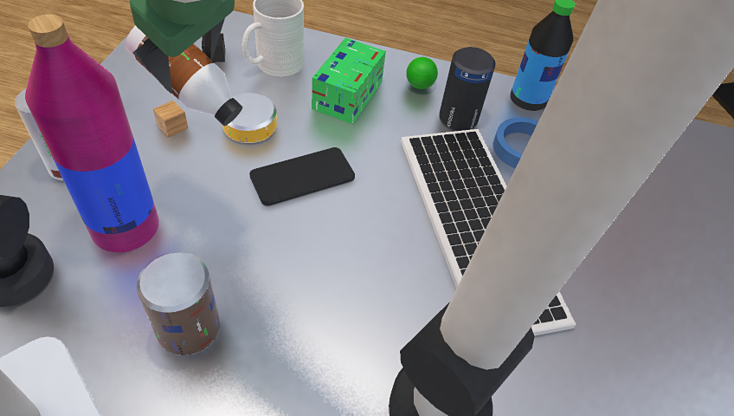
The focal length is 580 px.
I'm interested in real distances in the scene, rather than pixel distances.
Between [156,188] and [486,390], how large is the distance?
55.3cm

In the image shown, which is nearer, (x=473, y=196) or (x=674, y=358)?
(x=674, y=358)

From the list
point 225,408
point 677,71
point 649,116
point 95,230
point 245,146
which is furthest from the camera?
point 245,146

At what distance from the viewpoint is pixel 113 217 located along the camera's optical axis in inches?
27.78

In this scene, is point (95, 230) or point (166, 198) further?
point (166, 198)

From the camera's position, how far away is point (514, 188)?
1.148 ft

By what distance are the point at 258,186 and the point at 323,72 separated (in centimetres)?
21.9

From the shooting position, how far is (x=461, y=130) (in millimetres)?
952

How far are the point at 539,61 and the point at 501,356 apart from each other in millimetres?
599

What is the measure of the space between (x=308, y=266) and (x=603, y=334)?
38.7cm

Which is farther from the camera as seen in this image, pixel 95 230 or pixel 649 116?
pixel 95 230

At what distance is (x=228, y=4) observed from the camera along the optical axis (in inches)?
20.23

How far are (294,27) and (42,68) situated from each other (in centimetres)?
45.9

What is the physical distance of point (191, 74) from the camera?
2.019ft

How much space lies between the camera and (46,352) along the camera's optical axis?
1.686 ft

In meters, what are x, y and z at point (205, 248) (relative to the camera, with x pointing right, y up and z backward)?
(-0.214, -0.053, -0.773)

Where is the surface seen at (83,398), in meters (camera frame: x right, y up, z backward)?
(-0.239, -0.160, -0.492)

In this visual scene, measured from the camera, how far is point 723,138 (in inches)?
39.42

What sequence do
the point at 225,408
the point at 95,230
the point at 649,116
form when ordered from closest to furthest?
the point at 649,116 < the point at 225,408 < the point at 95,230

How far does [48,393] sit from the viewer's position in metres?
0.49

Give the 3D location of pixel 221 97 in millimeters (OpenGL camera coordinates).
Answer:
(-157, 119, -630)

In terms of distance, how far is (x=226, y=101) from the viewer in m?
0.63

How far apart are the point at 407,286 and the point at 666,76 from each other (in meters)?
0.55
